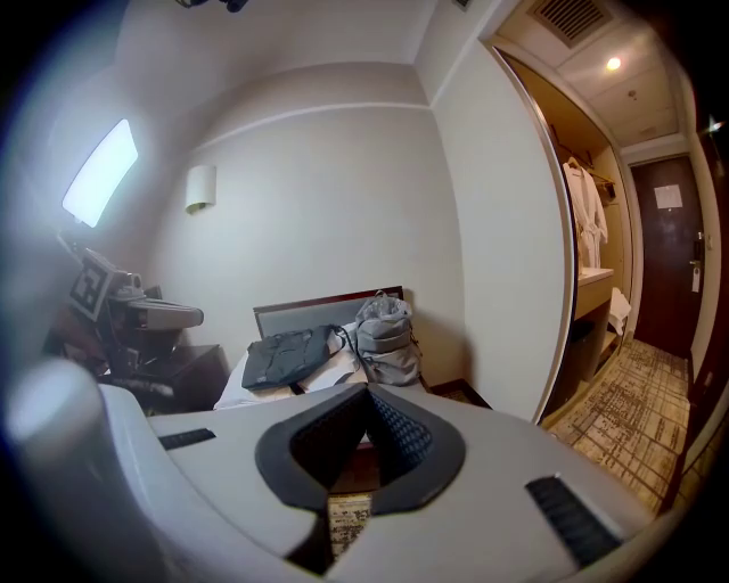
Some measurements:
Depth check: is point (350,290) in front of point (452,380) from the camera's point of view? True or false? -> True
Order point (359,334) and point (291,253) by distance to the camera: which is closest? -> point (359,334)
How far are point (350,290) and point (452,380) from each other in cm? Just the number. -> 104.1
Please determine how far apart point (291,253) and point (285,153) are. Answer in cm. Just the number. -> 64.7
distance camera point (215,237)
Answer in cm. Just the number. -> 87.2
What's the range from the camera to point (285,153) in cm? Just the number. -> 82.5
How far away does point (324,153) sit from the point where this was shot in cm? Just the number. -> 84.6
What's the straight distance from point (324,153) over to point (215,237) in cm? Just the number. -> 85.7
